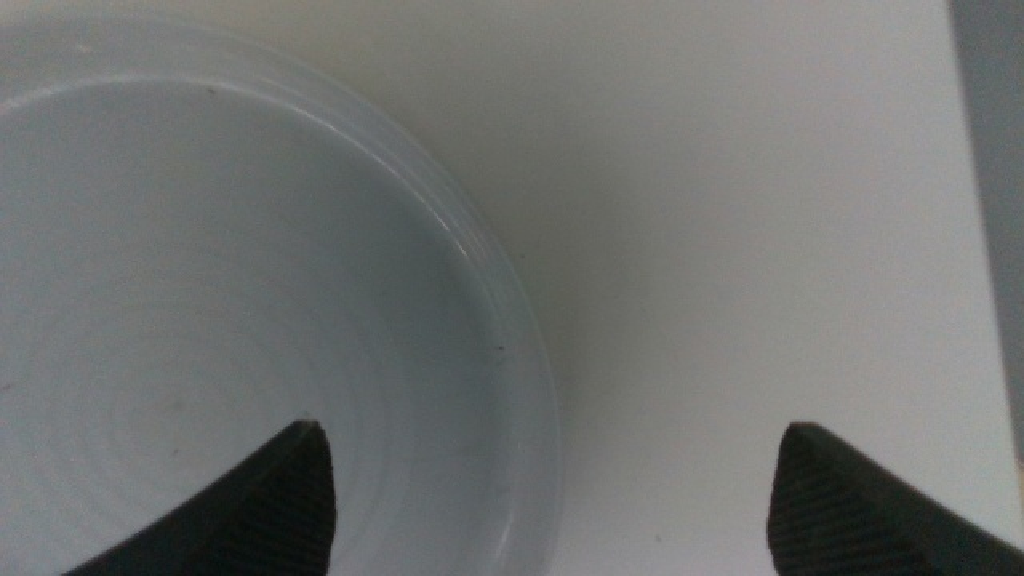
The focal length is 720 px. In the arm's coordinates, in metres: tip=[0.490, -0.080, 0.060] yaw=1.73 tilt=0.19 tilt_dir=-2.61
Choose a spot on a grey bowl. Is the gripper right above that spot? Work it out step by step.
Grey bowl: at (210, 320)
Going straight down, the gripper lands at: (556, 377)
Gap right in the picture ≈ -0.084 m
Gap up in the picture ≈ 0.012 m
Picture right, in the arm's axes = (cos(yaw), sin(yaw)) = (cos(1.73), sin(1.73)) = (-0.159, 0.987)
Picture up, in the arm's axes = (-sin(yaw), cos(yaw)) = (-0.987, -0.159)
Move = gap right × picture right + gap up × picture up = -0.084 × (-0.159, 0.987) + 0.012 × (-0.987, -0.159) = (0.002, -0.085) m
Goal = tip + move = (0.490, -0.080) + (0.002, -0.085) = (0.492, -0.165) m
Distance to move = √(0.002² + (-0.085)²) = 0.085 m
Lined up (within 0.02 m)? 0.085 ≥ 0.02, so no
